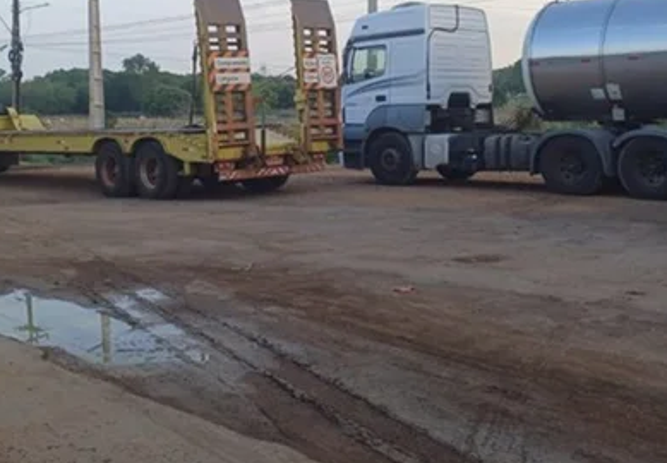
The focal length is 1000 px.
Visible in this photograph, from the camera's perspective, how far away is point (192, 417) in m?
5.36

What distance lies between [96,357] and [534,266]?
4941mm

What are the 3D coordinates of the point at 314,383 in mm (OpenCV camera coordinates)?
(-115, 905, 6014)

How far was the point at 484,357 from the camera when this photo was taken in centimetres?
659

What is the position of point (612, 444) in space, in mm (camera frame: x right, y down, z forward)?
(1361, 1040, 5035)

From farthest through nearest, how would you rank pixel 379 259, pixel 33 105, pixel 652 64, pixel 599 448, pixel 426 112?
pixel 33 105
pixel 426 112
pixel 652 64
pixel 379 259
pixel 599 448

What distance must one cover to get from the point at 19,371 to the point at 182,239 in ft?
19.8

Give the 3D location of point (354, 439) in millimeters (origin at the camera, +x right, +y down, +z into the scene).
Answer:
(100, 1044, 5079)

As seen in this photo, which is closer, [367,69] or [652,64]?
[652,64]

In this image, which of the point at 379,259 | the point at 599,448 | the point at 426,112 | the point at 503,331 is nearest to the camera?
the point at 599,448

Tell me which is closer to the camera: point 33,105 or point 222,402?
point 222,402

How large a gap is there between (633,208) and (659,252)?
437 cm

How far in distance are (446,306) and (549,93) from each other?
10123 mm

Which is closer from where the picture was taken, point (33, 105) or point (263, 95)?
point (263, 95)

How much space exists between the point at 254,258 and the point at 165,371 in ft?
14.6

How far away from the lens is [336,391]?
19.2 feet

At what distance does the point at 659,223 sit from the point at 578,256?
10.2 ft

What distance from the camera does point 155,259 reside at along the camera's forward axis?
417 inches

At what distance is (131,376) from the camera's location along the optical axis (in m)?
6.17

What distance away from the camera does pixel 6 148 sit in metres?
19.9

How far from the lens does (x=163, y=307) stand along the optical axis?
8.19 m

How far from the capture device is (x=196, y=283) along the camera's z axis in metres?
9.22

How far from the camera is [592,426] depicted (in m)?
5.30
